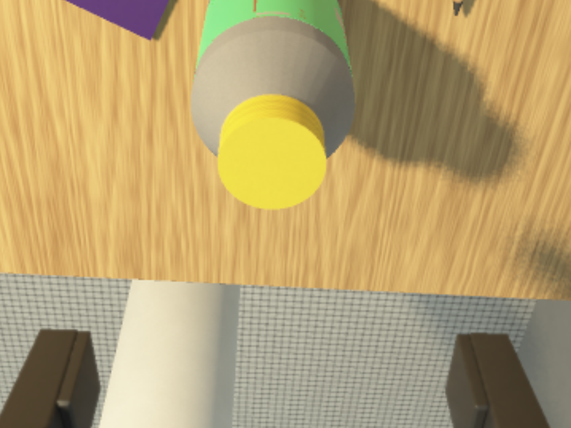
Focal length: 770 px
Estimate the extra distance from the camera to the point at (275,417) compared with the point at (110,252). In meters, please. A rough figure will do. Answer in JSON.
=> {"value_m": 1.44}
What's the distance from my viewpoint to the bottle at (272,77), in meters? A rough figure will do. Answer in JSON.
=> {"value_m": 0.22}
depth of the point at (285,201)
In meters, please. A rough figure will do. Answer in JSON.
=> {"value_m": 0.22}
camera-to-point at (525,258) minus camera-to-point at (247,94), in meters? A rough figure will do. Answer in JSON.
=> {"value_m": 0.15}
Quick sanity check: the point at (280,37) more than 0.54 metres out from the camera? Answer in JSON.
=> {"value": false}
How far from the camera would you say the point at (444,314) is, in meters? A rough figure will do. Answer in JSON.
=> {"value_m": 1.60}
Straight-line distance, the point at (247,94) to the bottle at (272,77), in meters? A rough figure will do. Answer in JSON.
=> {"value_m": 0.01}
